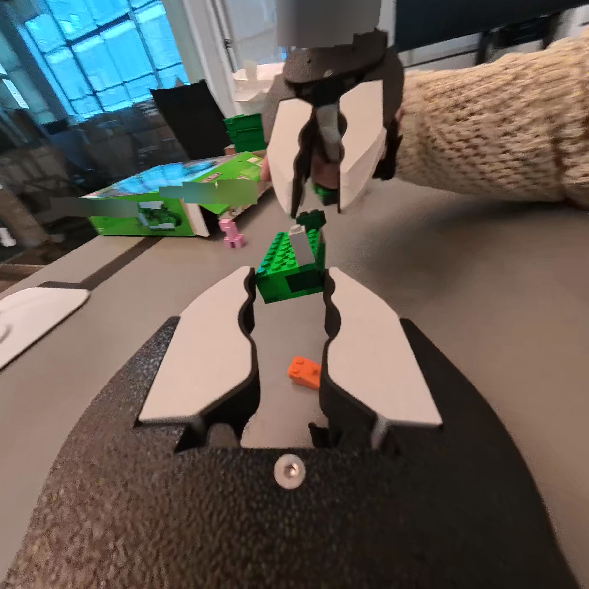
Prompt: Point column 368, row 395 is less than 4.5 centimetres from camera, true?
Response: no

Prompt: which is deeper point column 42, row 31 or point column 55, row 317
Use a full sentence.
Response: As for point column 42, row 31 and point column 55, row 317, the farther away is point column 42, row 31.

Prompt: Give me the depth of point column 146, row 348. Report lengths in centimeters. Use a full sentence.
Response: In this image, the depth of point column 146, row 348 is roughly 8.0 centimetres.

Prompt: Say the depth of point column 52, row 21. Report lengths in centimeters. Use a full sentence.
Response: Along the camera's viewing axis, point column 52, row 21 is 353.2 centimetres out.

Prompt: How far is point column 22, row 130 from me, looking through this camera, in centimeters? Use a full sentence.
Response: The camera sees point column 22, row 130 at a depth of 334.4 centimetres.

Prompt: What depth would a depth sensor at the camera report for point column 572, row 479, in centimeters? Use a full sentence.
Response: Along the camera's viewing axis, point column 572, row 479 is 12.6 centimetres out.

